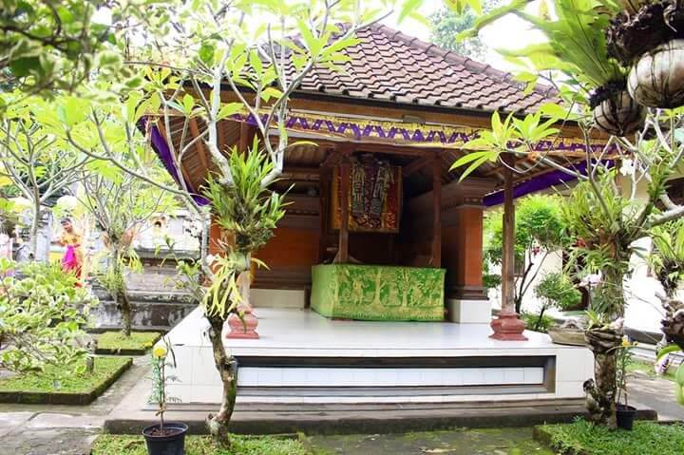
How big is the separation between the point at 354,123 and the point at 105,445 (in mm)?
3510

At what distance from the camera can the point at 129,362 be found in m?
7.29

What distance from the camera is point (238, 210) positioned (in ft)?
11.5

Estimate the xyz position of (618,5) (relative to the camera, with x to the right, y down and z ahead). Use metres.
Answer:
(0.99, -0.80, 1.92)

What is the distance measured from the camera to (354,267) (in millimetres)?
7324

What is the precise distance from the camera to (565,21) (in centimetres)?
200

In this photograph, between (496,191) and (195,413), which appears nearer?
(195,413)

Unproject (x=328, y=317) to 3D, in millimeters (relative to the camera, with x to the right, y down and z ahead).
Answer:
(-196, 1283, 7629)

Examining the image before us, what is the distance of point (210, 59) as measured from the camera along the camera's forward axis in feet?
8.76

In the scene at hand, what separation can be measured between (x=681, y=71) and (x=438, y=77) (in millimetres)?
5244

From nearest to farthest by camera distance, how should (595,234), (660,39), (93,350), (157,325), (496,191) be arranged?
(660,39) → (595,234) → (93,350) → (496,191) → (157,325)

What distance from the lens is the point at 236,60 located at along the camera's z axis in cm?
374

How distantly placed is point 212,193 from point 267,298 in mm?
6195

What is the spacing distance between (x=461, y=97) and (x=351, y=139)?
4.58 feet

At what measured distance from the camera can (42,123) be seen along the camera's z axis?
340 cm

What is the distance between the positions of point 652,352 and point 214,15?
8.86 m

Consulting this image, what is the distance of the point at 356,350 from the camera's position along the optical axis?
5141 mm

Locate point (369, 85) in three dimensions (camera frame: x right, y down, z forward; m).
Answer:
(0.28, -1.49, 5.64)

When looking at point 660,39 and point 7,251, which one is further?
point 7,251

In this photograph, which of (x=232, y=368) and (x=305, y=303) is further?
(x=305, y=303)

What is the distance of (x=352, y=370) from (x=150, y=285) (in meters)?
7.87

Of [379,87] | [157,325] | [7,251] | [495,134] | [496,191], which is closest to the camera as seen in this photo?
[495,134]

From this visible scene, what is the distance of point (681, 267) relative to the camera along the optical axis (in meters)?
3.91
